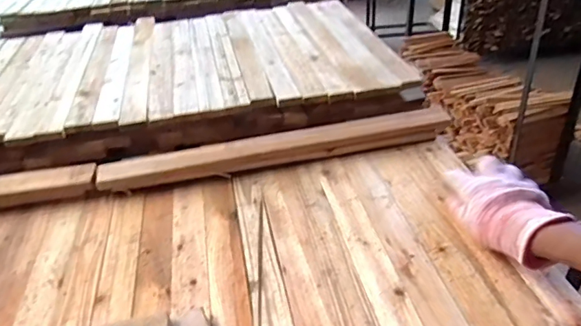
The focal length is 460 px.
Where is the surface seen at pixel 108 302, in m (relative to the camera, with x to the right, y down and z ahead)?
(-0.200, 0.153, 0.509)

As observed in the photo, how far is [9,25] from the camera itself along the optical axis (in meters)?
1.253

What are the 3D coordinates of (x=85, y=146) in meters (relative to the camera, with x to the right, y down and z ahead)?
(-0.321, -0.025, 0.722)

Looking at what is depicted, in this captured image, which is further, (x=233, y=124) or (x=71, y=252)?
(x=233, y=124)

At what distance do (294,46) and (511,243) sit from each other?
0.586 meters

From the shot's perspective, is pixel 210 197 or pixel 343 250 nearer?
pixel 343 250

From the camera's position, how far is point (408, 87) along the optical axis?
0.782m

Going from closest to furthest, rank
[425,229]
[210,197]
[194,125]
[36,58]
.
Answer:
[425,229] → [210,197] → [194,125] → [36,58]

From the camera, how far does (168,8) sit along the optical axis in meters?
1.315

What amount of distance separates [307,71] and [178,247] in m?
0.402

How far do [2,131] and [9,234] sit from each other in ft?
0.581

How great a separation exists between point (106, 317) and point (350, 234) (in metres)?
0.291

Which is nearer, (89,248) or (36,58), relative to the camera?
(89,248)

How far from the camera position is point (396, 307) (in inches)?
18.89

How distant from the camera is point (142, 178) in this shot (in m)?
0.647

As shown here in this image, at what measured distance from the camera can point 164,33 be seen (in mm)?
1021

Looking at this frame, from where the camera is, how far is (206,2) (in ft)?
4.323

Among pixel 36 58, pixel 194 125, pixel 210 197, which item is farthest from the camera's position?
pixel 36 58

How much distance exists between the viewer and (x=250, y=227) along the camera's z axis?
1.947ft

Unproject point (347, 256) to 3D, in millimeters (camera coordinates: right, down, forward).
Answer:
(66, 110, 540)

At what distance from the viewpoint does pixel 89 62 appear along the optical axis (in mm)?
901

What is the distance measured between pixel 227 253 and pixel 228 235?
1.16 inches

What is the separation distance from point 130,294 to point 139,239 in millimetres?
85
